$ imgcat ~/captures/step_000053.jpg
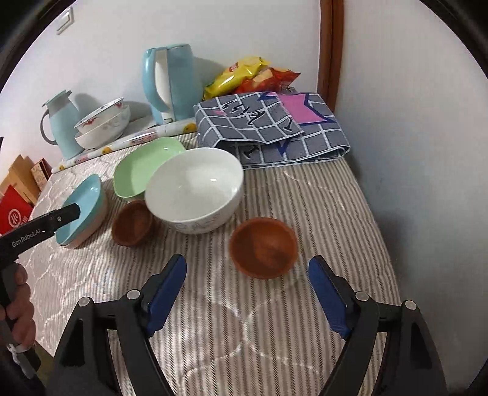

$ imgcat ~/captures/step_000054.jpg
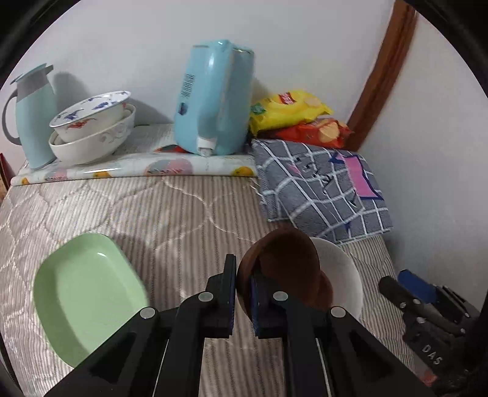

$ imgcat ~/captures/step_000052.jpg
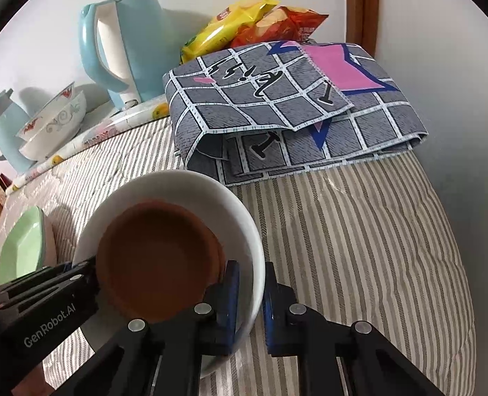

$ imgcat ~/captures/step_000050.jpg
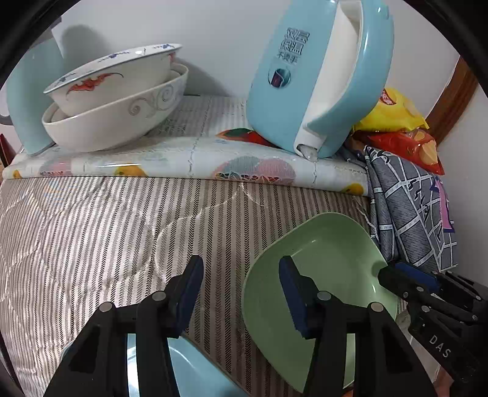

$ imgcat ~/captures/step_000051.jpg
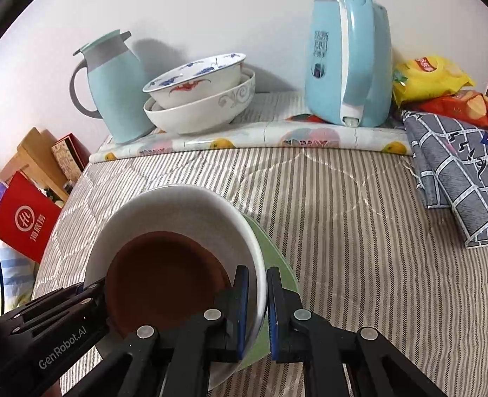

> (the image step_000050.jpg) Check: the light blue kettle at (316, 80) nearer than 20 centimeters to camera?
yes
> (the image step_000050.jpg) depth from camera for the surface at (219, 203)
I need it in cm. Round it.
approximately 18 centimeters
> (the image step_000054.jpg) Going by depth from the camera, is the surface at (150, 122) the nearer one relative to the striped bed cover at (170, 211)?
no
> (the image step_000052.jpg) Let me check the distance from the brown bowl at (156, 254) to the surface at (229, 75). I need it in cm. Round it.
approximately 20 centimeters
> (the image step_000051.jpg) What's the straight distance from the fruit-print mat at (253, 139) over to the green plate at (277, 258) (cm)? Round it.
approximately 19 centimeters
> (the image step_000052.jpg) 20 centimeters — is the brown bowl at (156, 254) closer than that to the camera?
yes
